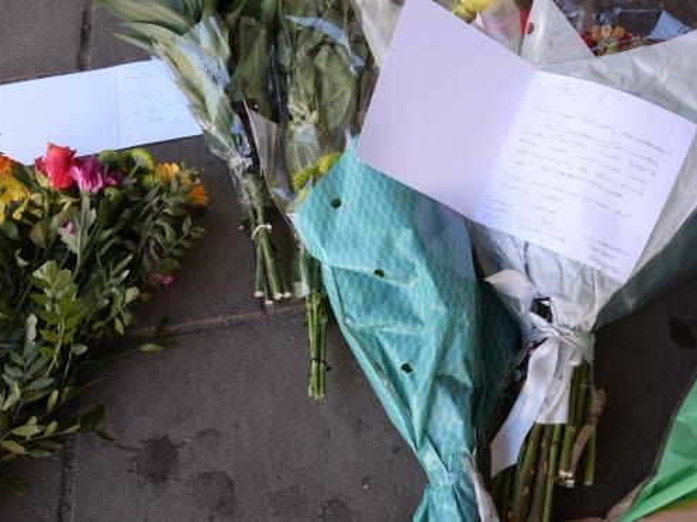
Input: Quick question, how long is the small white card seen at (521, 142)?
Output: 26.7 cm
Input: How do the white ribbon bow seen at (538, 369) and the green leaf seen at (147, 11) compare, which is closer to the camera?
Output: The white ribbon bow
Input: The small white card seen at (521, 142) is how far from the camera?
Output: 80.7 cm
